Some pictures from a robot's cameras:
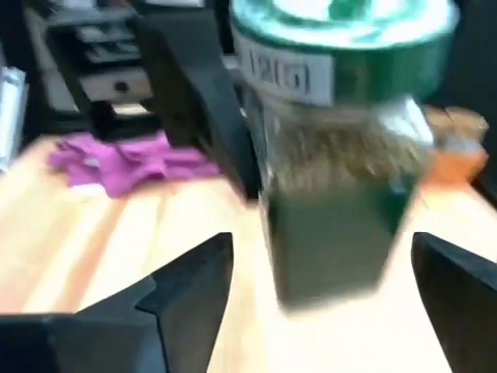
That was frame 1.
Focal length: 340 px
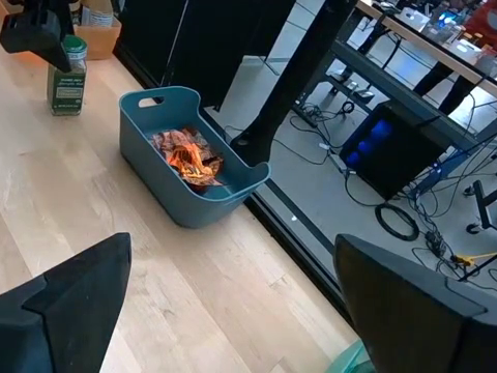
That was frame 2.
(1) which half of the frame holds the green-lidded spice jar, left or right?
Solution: Left
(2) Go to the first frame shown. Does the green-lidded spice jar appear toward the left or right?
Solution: Right
